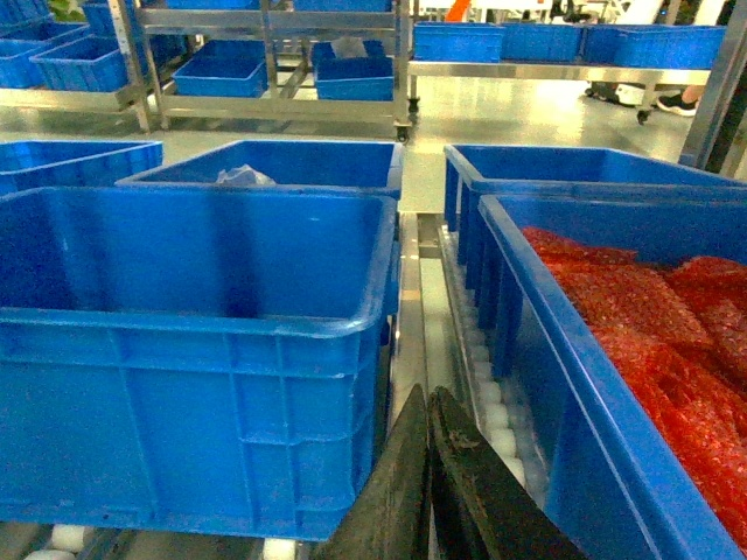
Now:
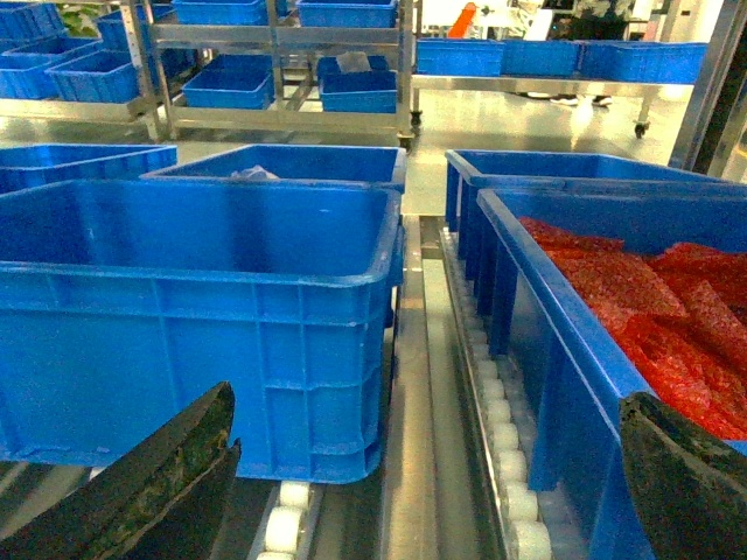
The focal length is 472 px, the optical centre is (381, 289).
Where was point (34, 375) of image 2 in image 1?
out of view
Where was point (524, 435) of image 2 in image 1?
[531, 473]
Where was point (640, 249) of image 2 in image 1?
[653, 257]
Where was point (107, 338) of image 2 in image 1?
[63, 390]
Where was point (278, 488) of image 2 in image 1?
[261, 543]
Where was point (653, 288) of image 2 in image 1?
[670, 309]
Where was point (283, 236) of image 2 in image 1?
[271, 246]
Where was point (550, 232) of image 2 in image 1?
[557, 243]
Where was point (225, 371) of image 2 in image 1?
[197, 424]
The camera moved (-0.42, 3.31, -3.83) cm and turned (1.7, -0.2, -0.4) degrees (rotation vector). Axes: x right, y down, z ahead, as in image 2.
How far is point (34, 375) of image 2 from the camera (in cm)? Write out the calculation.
Same point in image 1: out of view, so can't triangulate
Depth by eye ~ 32.9 cm
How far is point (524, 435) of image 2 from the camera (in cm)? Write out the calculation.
Same point in image 1: (531, 473)
Lens distortion: small
Without the rotation = (531, 473) rotated by (-1.7, 0.2, 0.4) degrees = (533, 491)
Disparity in y = 491 - 435 = 56 px
Pixels from centre = 491 - 289 = 202 px
Depth = (focal length * move down - pixels from centre * move ahead) / disparity = (472 * 3.31 - 202 * (-3.83)) / 56 = (1562.32 - (-773.66)) / 56 = 2335.98 / 56 = 41.7 cm
